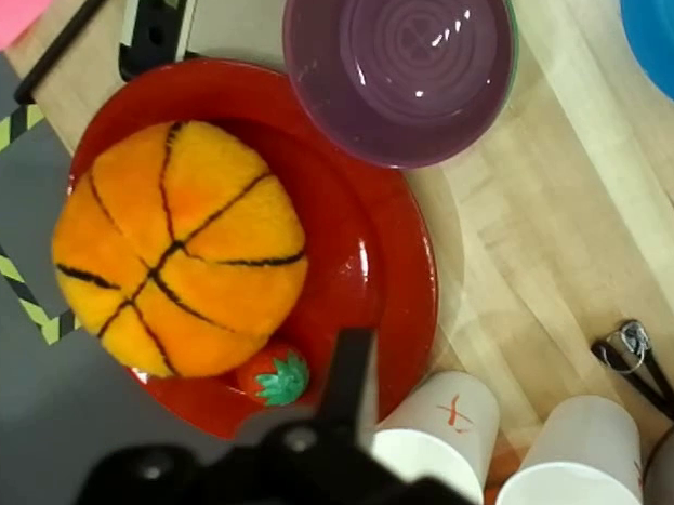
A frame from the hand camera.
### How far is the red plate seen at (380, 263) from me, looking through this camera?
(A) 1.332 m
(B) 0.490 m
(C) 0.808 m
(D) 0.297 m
B

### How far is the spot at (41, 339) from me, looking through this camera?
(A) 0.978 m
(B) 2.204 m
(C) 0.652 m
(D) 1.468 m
B

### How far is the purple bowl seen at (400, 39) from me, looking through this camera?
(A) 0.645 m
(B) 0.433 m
B

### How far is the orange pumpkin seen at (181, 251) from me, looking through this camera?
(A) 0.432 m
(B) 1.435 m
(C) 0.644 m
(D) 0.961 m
A

